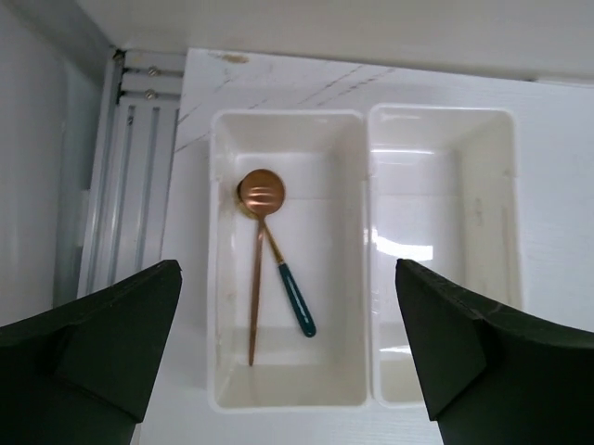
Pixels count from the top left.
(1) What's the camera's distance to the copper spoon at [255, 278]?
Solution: 40 centimetres
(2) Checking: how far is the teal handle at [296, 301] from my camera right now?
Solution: 39 centimetres
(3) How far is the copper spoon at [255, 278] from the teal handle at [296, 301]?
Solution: 5 centimetres
